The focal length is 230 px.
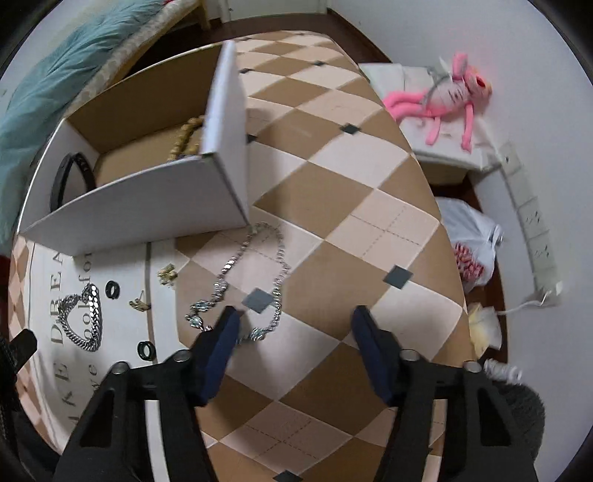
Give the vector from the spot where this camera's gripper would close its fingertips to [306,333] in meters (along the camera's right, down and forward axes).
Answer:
(0.005, 0.008, -0.009)

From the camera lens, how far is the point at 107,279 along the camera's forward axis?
5.08 inches

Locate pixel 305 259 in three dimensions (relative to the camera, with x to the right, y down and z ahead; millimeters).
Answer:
(6, 4, 131)

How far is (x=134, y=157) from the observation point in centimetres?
15.7

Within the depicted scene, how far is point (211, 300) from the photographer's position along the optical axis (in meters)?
0.126

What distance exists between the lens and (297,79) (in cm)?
18.0

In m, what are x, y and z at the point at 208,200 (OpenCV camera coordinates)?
(-0.040, -0.024, 0.100)

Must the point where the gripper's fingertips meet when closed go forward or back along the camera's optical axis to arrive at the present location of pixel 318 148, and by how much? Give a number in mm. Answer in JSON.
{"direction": "forward", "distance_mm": 24}

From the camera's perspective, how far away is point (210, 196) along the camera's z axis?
97mm

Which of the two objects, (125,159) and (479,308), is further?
(479,308)

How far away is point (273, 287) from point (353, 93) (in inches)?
7.43

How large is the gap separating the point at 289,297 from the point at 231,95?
11.6 centimetres

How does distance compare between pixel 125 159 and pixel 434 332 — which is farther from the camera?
pixel 125 159

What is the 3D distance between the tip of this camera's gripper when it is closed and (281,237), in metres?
0.047

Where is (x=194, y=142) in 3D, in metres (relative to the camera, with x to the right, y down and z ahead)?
(-0.081, -0.088, 0.156)

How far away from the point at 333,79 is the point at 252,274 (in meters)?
0.204

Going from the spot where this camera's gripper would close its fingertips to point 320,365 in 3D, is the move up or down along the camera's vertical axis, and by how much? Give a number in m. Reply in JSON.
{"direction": "down", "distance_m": 0.026}

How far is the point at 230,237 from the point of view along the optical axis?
136 millimetres

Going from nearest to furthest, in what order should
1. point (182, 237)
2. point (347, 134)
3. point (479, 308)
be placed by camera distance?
point (182, 237), point (347, 134), point (479, 308)

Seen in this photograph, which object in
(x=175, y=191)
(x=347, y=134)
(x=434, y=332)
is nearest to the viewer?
(x=175, y=191)

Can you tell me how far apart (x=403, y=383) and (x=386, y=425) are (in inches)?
2.53

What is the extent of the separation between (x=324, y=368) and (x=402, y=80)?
805 mm

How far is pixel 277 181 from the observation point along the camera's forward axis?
0.479 feet

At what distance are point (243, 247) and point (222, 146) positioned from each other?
6.8cm

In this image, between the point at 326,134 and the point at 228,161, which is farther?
the point at 326,134

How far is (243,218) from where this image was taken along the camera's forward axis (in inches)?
4.97

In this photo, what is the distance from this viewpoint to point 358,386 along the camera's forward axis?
108 millimetres
